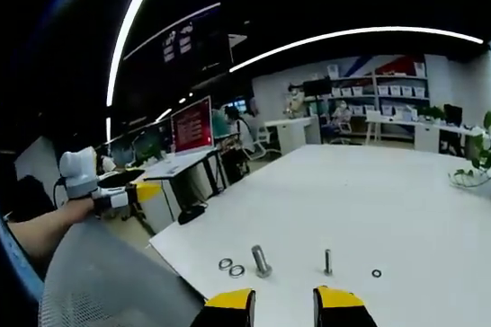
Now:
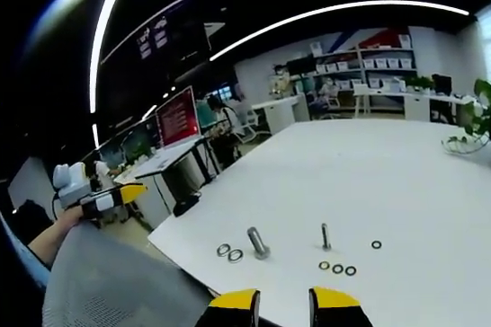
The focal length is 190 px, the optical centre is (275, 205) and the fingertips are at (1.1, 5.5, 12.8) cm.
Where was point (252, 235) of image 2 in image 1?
[256, 253]
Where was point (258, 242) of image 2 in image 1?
[261, 260]
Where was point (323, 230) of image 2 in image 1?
[326, 255]
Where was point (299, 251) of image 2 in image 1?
[300, 273]
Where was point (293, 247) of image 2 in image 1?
[295, 268]
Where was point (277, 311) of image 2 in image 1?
out of view
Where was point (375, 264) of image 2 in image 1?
[374, 291]
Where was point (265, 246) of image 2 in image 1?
[268, 265]
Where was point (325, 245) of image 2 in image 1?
[326, 270]
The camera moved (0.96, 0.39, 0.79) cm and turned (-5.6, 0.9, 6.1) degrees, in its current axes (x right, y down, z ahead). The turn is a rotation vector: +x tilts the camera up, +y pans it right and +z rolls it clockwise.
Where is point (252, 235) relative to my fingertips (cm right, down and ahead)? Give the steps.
Match in image 1: (256, 253)
Lens distortion: small
With the camera's turn undone = (256, 253) rotated by (5.6, -0.9, -6.1) degrees = (258, 236)
Disparity in x = 258 - 252 = 6 px, too small to triangulate
Depth by eye ≈ 34.1 cm
Right of the camera ≈ -4.2 cm
Down from the camera ≈ 5.6 cm
Offset = (right, down, depth) - fingertips = (-4.2, 5.6, 34.1) - (1.1, 5.5, 12.8) = (-5.3, 0.1, 21.3) cm
Is that point where the fingertips would close? no
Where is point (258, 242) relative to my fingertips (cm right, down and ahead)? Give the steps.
Match in image 1: (261, 260)
Lens distortion: small
With the camera's turn undone = (261, 260) rotated by (5.6, -0.9, -6.1) degrees = (263, 242)
Disparity in x = 263 - 258 = 5 px, too small to triangulate
Depth by eye ≈ 35.1 cm
Right of the camera = (x - centre x) * depth / focal length = (258 - 275) * 35.1 / 190 = -3.1 cm
Down from the camera = (y - centre y) * depth / focal length = (242 - 205) * 35.1 / 190 = 6.8 cm
Offset = (right, down, depth) - fingertips = (-3.1, 6.8, 35.1) - (1.1, 5.5, 12.8) = (-4.2, 1.3, 22.3) cm
Is that point where the fingertips would close? no
